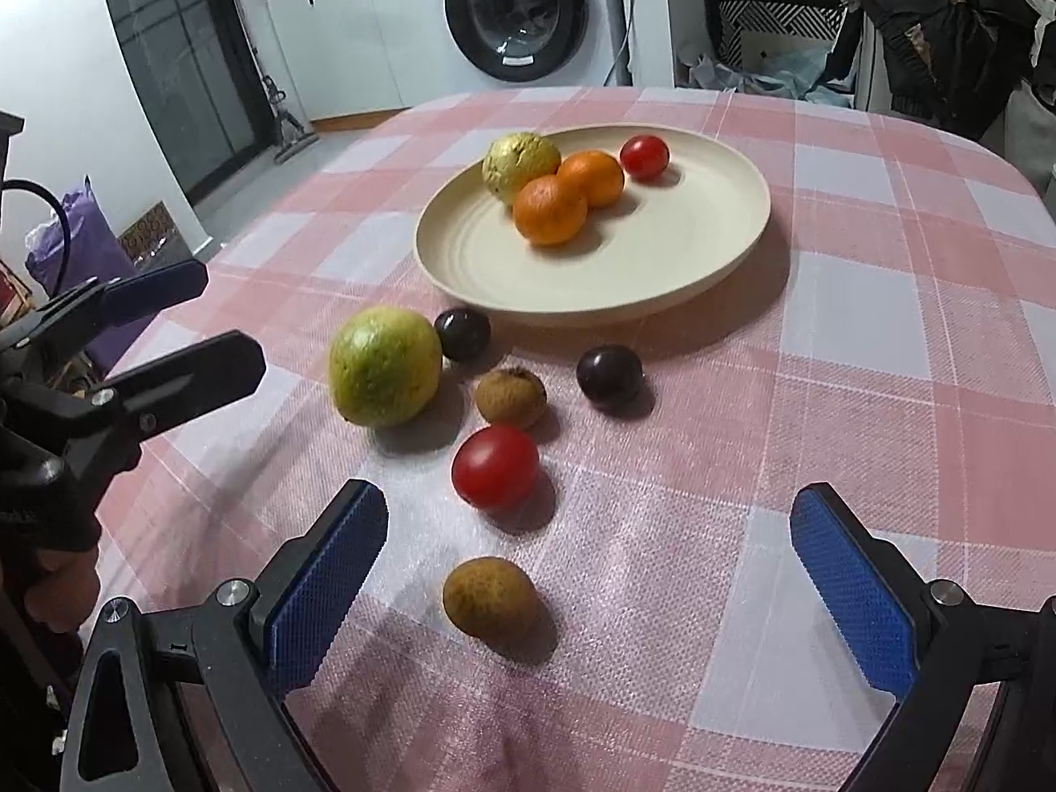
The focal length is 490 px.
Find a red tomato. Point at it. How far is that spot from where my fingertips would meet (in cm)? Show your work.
Where the fingertips would meet: at (591, 487), depth ≈ 12.9 cm
Red tomato: at (496, 462), depth ≈ 15.1 cm
Forward = object depth - fingertip depth = 15.1 - 12.9 = 2.2 cm
Right of the fingertips ≈ -3.0 cm
Down from the fingertips ≈ -0.2 cm
Distance = √(forward² + right² + down²) = √(2.2² + (-3.0)² + (-0.2)²) = 3.7 cm
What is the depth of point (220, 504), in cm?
17.7
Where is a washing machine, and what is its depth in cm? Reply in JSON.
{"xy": [510, 10], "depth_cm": 125.7}
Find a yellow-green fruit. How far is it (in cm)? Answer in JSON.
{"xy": [386, 357], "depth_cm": 17.1}
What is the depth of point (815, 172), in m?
0.291
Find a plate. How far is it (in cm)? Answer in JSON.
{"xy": [679, 233], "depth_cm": 25.4}
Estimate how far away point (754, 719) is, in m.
0.104
